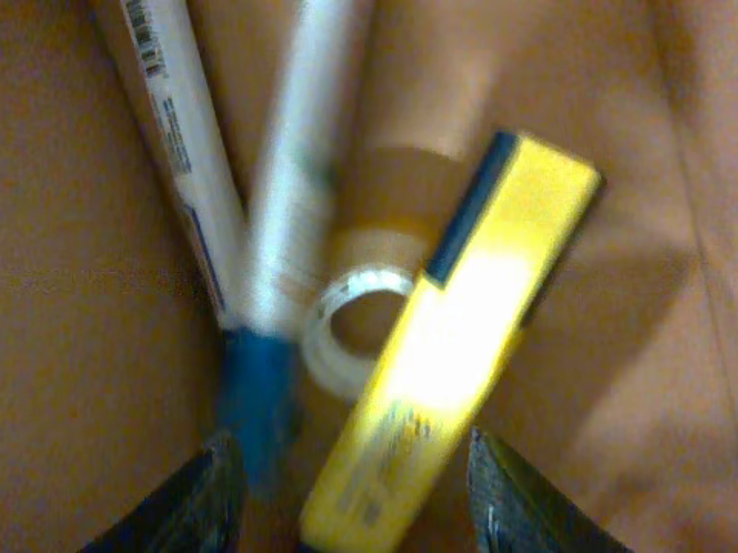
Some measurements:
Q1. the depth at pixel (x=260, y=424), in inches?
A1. It's about 5.4 in away.

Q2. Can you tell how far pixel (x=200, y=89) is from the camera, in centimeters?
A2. Around 12.9 cm.

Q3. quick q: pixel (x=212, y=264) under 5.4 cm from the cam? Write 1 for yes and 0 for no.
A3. 0

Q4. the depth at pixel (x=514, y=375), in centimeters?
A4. 14.3 cm from the camera.

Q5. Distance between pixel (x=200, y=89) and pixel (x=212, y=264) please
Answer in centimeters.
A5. Around 4.6 cm, point to point.

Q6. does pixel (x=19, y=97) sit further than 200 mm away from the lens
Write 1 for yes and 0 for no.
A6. 0

